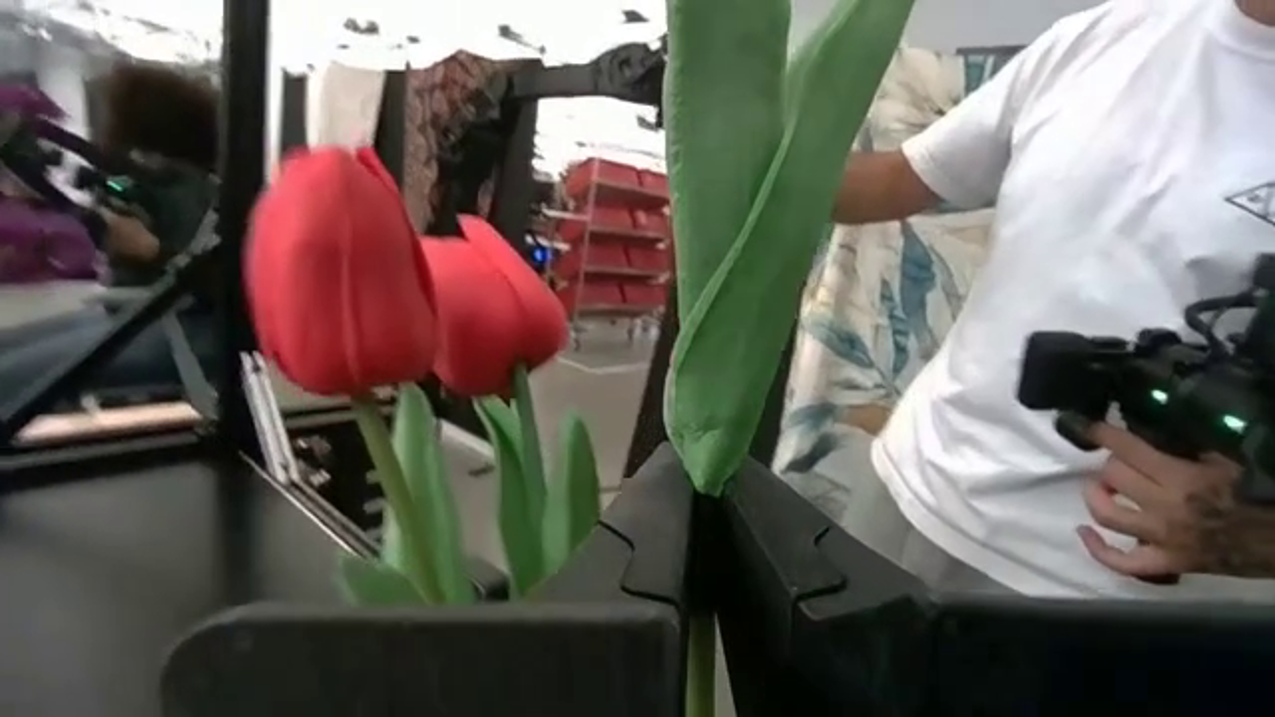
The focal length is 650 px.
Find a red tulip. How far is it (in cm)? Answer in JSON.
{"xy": [339, 271], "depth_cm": 11.1}
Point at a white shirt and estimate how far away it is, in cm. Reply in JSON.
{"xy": [1112, 138], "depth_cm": 60.3}
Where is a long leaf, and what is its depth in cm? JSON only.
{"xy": [714, 399], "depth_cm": 9.1}
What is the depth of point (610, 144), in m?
5.128
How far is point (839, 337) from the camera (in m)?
2.080
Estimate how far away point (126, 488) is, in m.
0.597
